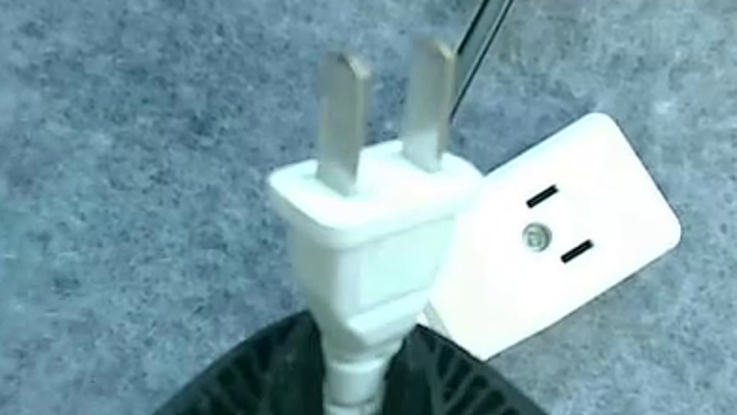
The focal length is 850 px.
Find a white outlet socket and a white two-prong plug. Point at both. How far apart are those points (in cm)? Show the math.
White outlet socket: at (572, 215), depth ≈ 15.4 cm
White two-prong plug: at (370, 214), depth ≈ 9.9 cm
Offset in the image plane ≈ 3.4 cm
Depth offset = 15.4 − 9.9 = 5.5 cm
Total distance = √(offset in the image plane² + depth offset²) = √(3.4² + 5.5²) = 6.5 cm
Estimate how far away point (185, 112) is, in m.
0.170
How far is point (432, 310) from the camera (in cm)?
15.0
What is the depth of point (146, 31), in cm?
17.1
